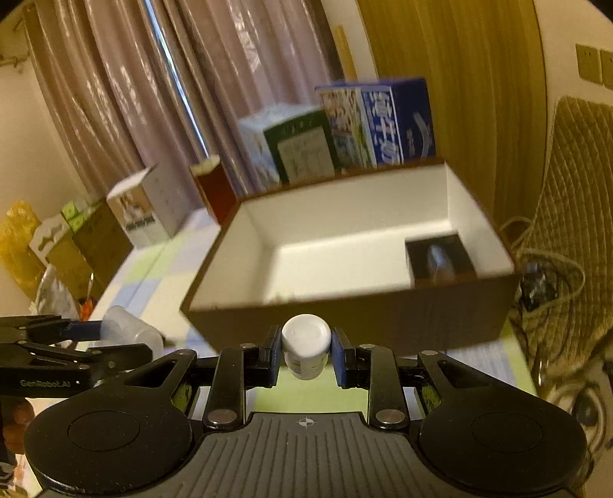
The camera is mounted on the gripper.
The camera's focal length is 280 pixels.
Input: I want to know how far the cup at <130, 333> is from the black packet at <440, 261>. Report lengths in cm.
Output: 33.8
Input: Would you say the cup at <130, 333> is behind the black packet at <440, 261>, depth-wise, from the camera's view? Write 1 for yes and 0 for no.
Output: 0
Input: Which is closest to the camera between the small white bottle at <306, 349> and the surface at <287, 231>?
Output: small white bottle at <306, 349>
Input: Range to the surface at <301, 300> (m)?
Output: 0.246
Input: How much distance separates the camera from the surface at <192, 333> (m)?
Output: 0.426
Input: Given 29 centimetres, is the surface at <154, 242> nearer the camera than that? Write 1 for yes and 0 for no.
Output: 0
